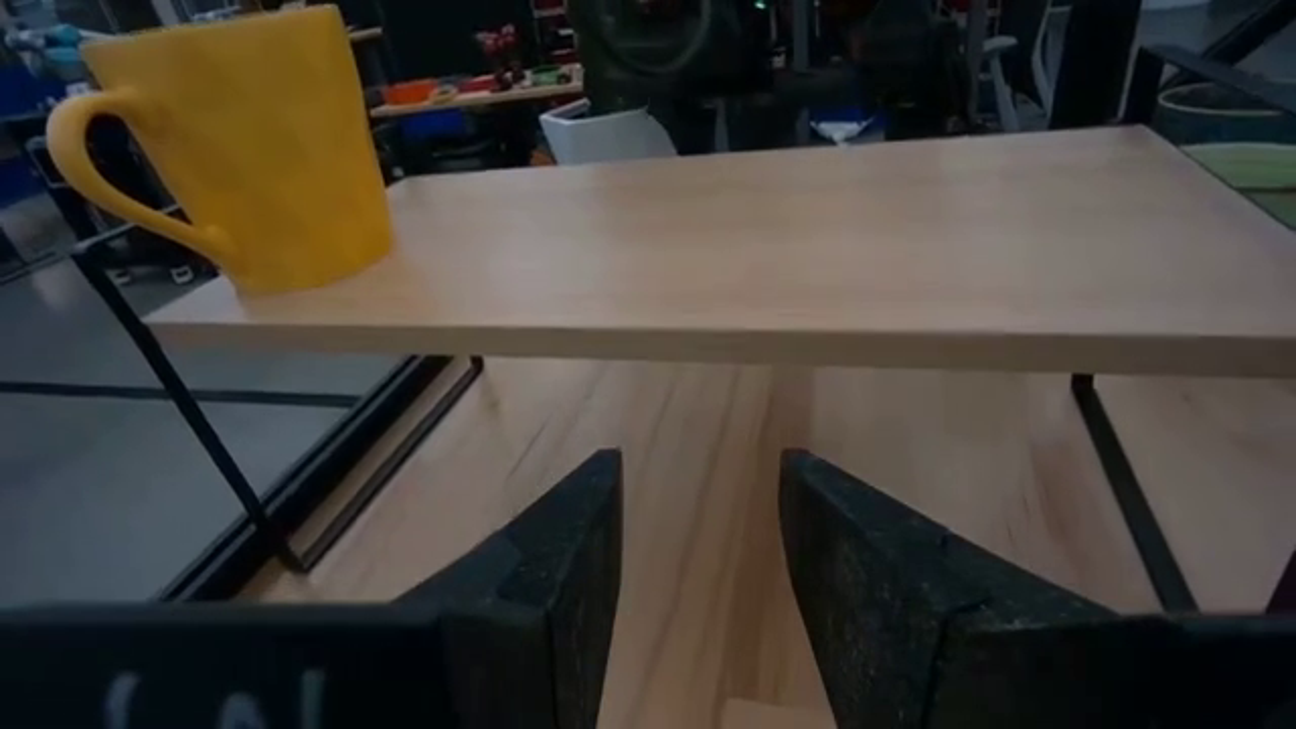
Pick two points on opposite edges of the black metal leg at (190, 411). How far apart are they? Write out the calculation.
True size ~ 17.2 cm
Edge pixels: (79, 248), (298, 569)
Size in the image = sqrt((298 - 79)**2 + (569 - 248)**2) = 389 px
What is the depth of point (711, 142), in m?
0.498
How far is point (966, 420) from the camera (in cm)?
35.4
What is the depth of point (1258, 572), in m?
0.255
